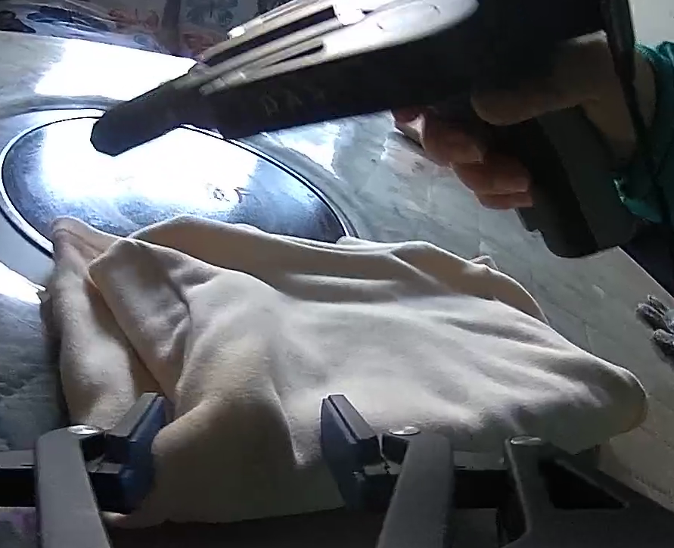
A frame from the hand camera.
| 3D distance between pixel (648, 433) and pixel (629, 262) | 40.2cm. |
| estimated 3D distance, pixel (537, 114) to pixel (359, 284) | 13.0cm. |
| pixel (629, 262) observed depth | 66.1cm. |
| pixel (503, 4) ↔ pixel (663, 256) distance | 212.8cm. |
| which farther pixel (359, 284) vs pixel (264, 364) | Pixel (359, 284). |
| pixel (537, 114) to pixel (503, 4) depth separation | 4.1cm. |
| further back: pixel (663, 256) or pixel (648, 433) | Pixel (663, 256). |
